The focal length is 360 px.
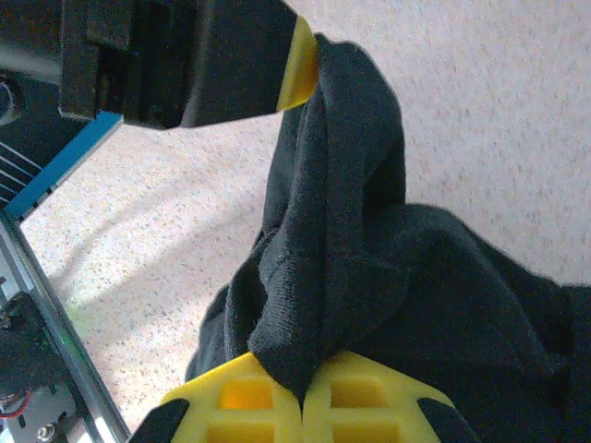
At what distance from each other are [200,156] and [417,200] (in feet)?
0.89

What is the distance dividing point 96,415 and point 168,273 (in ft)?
0.48

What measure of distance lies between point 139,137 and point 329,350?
1.723 feet

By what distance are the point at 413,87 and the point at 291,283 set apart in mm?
375

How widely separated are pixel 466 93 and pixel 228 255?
29.3 cm

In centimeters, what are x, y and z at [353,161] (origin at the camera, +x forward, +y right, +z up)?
(9.1, 1.4, 1.6)

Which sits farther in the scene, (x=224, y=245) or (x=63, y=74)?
(x=224, y=245)

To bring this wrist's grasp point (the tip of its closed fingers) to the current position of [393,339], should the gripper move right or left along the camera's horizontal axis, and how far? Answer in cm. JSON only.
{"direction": "right", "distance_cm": 3.0}

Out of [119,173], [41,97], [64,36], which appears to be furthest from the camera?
[41,97]

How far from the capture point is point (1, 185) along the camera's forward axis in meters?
0.56

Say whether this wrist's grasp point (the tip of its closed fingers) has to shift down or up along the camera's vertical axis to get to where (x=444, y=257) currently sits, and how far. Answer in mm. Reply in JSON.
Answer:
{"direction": "up", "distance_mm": 24}

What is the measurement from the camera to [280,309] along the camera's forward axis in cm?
7.7

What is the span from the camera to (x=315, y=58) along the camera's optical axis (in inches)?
5.44

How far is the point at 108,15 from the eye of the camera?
101mm

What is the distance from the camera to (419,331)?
0.394 ft

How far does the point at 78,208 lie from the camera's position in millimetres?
496

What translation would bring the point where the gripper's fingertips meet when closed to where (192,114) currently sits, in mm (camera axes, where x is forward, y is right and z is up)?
(37, -39, 74)

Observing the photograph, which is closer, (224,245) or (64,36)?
(64,36)

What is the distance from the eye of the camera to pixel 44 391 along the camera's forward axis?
36.2 cm

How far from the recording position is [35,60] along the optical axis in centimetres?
11.9

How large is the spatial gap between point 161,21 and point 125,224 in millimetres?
376

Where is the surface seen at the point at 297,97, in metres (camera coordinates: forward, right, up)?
(0.141, 0.000, 0.050)

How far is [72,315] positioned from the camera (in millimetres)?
408

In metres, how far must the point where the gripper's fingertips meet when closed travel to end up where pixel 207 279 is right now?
0.29

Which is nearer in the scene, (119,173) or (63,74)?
(63,74)

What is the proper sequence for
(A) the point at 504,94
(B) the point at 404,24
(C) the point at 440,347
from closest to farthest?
(C) the point at 440,347 < (A) the point at 504,94 < (B) the point at 404,24

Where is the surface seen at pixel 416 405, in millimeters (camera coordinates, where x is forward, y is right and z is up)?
(60, 20, -30)
